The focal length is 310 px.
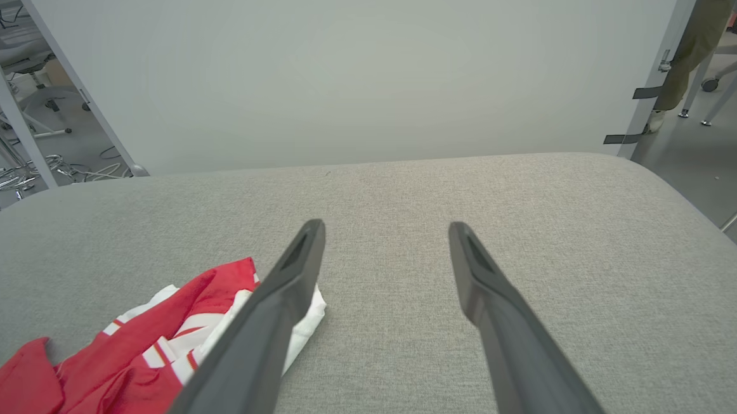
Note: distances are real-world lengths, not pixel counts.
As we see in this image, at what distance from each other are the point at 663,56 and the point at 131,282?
32.91 inches

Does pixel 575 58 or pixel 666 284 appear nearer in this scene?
pixel 666 284

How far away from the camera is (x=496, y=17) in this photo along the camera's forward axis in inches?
19.25

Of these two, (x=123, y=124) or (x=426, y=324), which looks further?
(x=123, y=124)

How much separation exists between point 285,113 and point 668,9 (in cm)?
69.2

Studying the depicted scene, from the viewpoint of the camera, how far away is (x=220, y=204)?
42.3 cm

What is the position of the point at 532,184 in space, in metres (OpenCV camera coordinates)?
(0.210, -0.029, 0.390)

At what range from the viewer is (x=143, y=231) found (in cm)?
39.3

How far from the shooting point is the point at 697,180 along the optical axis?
1033mm

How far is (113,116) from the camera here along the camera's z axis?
0.748 meters

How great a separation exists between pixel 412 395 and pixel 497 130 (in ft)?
1.791

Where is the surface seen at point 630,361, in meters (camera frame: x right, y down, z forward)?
(0.190, 0.112, 0.215)

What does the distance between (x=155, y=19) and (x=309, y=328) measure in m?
0.663

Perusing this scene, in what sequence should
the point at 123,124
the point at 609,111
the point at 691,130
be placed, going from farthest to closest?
the point at 691,130 → the point at 123,124 → the point at 609,111

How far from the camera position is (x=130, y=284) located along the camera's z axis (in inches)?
12.73

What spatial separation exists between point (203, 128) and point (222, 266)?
586mm

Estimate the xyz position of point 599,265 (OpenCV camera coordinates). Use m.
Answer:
(0.216, 0.055, 0.282)

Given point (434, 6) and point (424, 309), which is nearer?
point (424, 309)

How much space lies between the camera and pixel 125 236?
0.390 m

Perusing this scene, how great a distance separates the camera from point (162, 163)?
82.5 centimetres

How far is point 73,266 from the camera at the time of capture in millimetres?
359

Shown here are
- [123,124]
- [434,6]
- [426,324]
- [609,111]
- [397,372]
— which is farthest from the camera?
[123,124]

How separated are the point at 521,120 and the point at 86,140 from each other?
2272 mm
